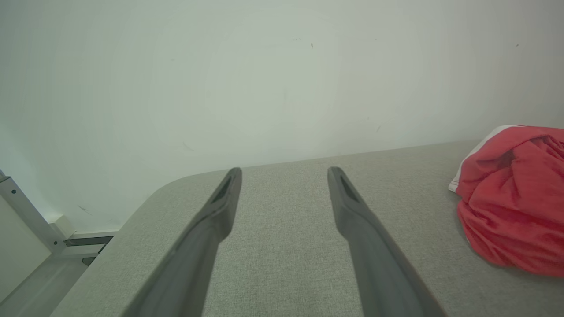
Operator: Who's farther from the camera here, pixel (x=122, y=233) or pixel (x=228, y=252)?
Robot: Pixel (x=122, y=233).
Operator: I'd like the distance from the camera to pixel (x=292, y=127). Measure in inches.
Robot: 25.0 inches.
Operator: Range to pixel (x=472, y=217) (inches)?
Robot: 9.8 inches.
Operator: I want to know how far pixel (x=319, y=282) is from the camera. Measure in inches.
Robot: 9.4 inches.
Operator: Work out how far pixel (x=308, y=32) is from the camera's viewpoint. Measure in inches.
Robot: 20.8 inches.
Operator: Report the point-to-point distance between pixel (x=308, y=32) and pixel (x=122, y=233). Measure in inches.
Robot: 23.5 inches.
